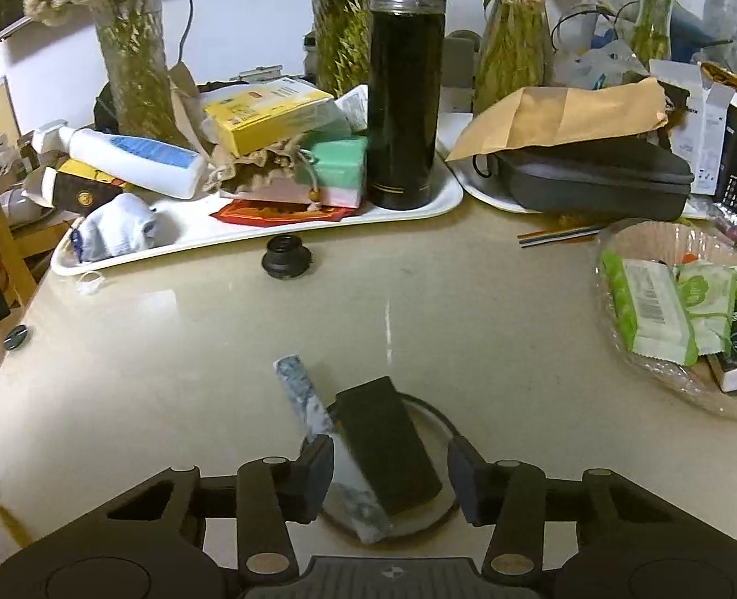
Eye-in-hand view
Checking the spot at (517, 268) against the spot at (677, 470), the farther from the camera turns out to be the spot at (517, 268).
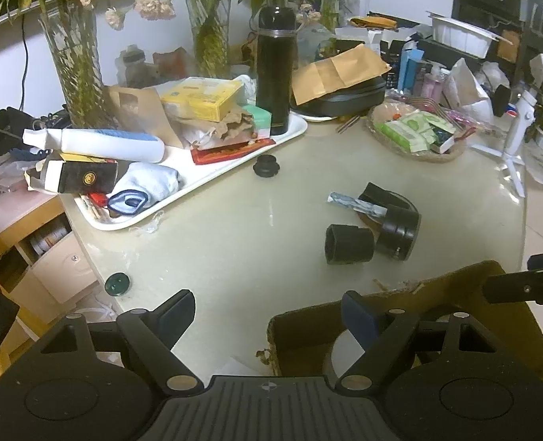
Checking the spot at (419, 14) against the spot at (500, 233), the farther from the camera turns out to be the spot at (419, 14).
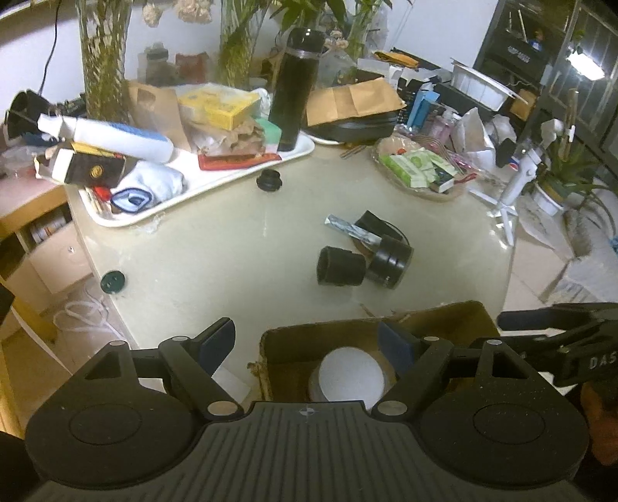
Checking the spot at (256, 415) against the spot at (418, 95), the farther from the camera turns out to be the spot at (418, 95).
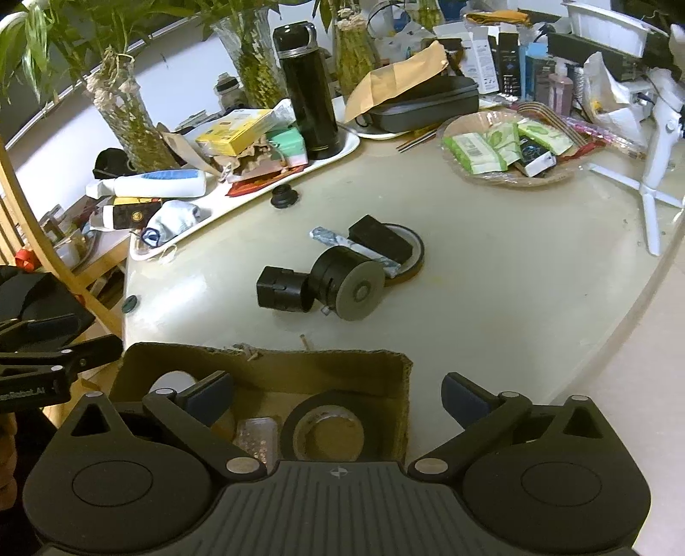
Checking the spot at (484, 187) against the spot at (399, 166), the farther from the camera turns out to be the spot at (399, 166).
